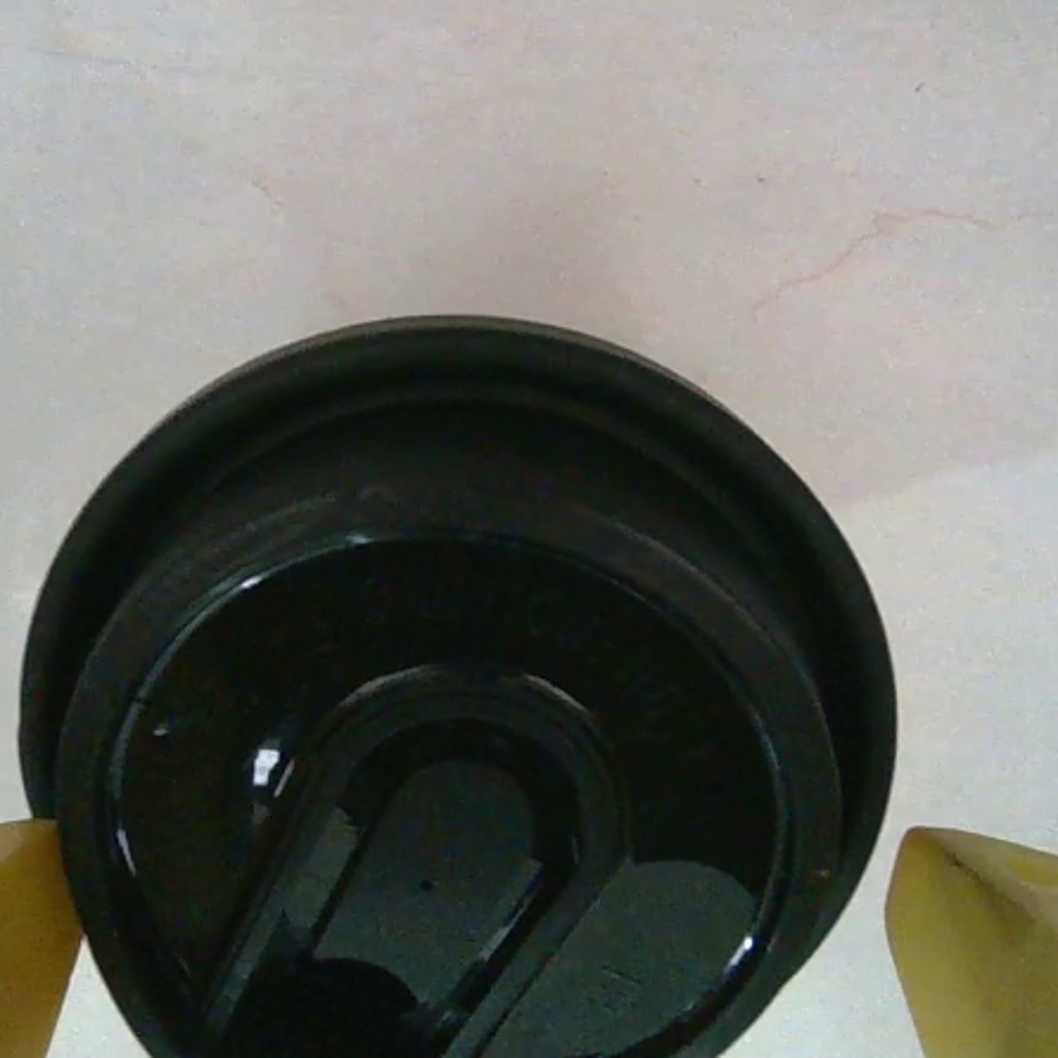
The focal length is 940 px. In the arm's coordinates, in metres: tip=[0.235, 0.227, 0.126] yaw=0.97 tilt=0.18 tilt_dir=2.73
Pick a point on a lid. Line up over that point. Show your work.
Lid: pixel (444, 731)
Going straight down, the gripper lands at: (488, 871)
Error right in the image ~ -0.004 m
Error up in the image ~ 0.022 m
Image right, in the arm's axes = (cos(yaw), sin(yaw)) = (cos(0.97), sin(0.97)) = (0.565, 0.825)
Image up, in the arm's axes = (-sin(yaw), cos(yaw)) = (-0.825, 0.565)
Move = error right * image right + error up * image up = -0.004 * (0.565, 0.825) + 0.022 * (-0.825, 0.565) = (-0.020, 0.009) m
Goal = tip + move = (0.235, 0.227) + (-0.020, 0.009) = (0.215, 0.236) m
Distance to move = sqrt((-0.020)**2 + 0.009**2) = 0.022 m
Lined up to begin with (within 0.02 m)? 0.022 >= 0.02, so no
